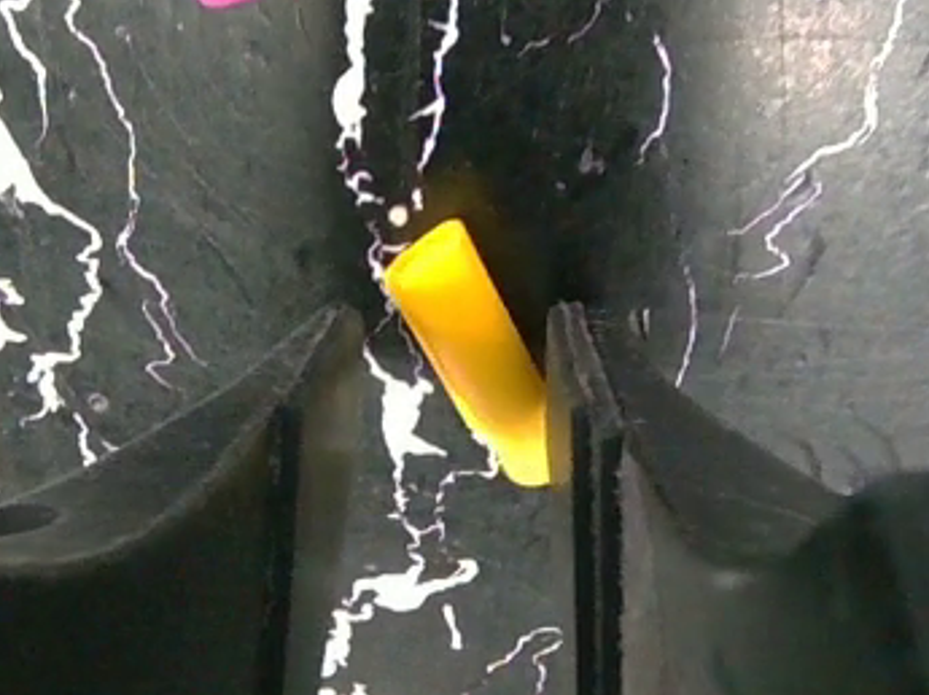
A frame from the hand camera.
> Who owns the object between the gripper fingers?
I can't tell who owns it from the photo.
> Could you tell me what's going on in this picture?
A yellow-orange object lies at a slant between two dark gripper fingers, over a black surface with white, marble-like veins.
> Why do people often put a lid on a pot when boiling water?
A lid keeps heat in, so the water boils faster.
> how far sideways is the point at column 477, row 356 from the tool tip
In cm, please.
right: 0.4
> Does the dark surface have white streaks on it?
Yes, it does.
